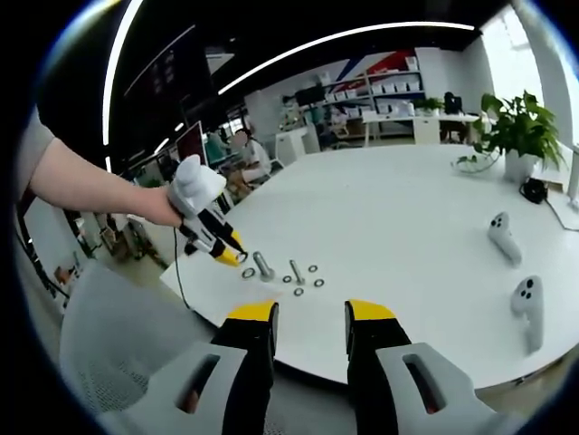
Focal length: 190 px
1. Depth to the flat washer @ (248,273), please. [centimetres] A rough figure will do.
Somewhere near 43 cm.
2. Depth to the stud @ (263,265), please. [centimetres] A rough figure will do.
Somewhere near 38 cm.
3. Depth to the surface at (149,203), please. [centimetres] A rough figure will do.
Somewhere near 22 cm.
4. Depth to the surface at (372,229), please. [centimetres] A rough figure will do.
Somewhere near 44 cm.
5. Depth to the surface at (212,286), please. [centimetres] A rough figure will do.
Somewhere near 41 cm.
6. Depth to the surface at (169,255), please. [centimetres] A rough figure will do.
Somewhere near 189 cm.
